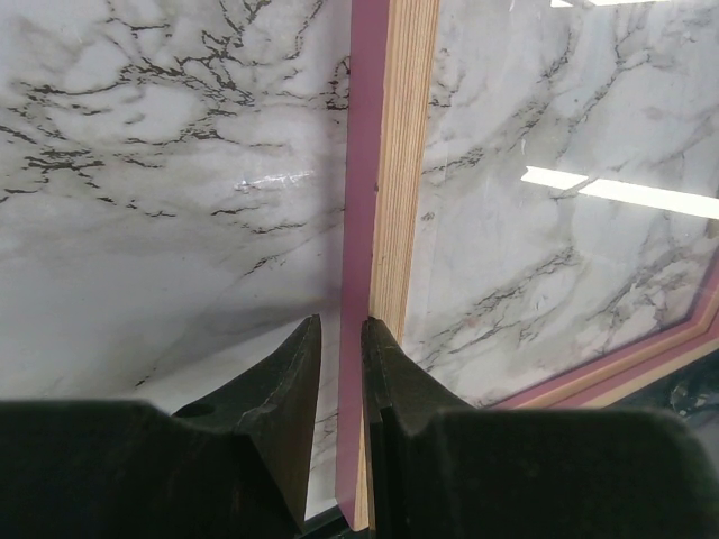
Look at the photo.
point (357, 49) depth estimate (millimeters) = 124
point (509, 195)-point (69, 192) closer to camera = point (69, 192)
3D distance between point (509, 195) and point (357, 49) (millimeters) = 94
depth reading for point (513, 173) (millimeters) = 182
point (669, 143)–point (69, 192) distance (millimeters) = 271
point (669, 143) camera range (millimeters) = 232
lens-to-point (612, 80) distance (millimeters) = 188
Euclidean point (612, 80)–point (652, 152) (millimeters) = 62
